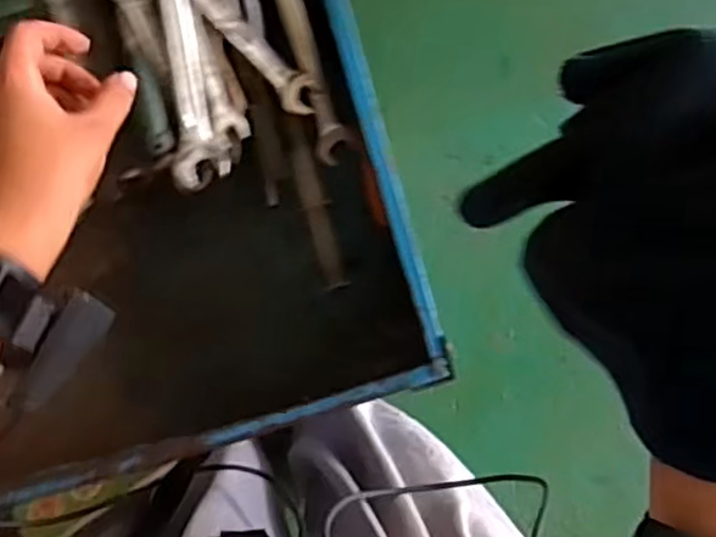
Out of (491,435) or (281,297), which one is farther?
(491,435)

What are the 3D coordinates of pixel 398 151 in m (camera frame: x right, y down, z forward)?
(0.078, -0.220, 1.438)

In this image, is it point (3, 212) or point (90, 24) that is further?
point (90, 24)

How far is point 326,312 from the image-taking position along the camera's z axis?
2.135 feet

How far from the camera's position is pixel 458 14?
1.423m

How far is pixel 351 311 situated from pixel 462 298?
73.0 cm

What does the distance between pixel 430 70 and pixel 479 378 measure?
23.08 inches

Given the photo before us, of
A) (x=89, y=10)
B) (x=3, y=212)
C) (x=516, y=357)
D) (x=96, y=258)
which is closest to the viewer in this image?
(x=3, y=212)

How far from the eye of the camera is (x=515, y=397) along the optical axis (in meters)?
1.285

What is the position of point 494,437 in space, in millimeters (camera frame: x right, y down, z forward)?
(239, 295, 1309)

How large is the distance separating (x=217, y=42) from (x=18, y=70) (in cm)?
18.1

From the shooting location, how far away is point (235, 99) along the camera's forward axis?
22.53 inches

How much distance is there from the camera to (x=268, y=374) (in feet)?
2.167

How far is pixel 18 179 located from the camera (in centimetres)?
39.2

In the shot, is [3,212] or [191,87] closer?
[3,212]

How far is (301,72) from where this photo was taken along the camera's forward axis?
23.25 inches

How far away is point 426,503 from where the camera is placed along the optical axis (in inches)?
23.98

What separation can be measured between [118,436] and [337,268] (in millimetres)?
235

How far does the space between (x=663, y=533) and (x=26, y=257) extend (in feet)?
1.031

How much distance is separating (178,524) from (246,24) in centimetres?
36.9

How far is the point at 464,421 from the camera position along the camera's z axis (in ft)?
4.434

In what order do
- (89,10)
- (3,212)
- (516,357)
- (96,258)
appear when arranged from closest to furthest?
1. (3,212)
2. (89,10)
3. (96,258)
4. (516,357)

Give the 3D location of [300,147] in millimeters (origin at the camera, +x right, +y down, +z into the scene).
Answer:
(-46, -96, 610)
